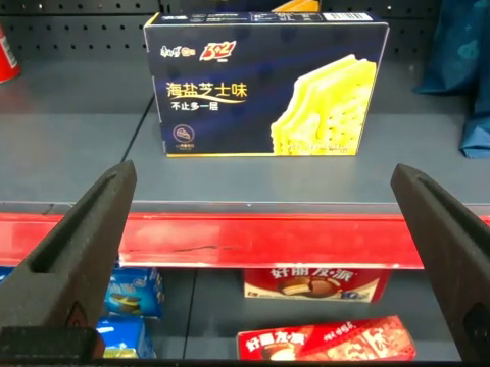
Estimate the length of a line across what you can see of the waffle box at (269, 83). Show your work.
True size ~ 20.3 cm
Opposite edges: (155, 85), (374, 83)
Apparent size = sqrt((374 - 155)**2 + (85 - 83)**2) = 219 px
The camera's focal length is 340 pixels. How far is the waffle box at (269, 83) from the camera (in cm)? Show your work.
Depth = focal length * true size / apparent size = 340 * 20.3 / 219 = 31.5 cm
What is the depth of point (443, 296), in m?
0.10
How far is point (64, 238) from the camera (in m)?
0.09
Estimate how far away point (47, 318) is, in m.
0.07
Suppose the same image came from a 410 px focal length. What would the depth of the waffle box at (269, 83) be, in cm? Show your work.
Depth = focal length * true size / apparent size = 410 * 20.3 / 219 = 38.0 cm
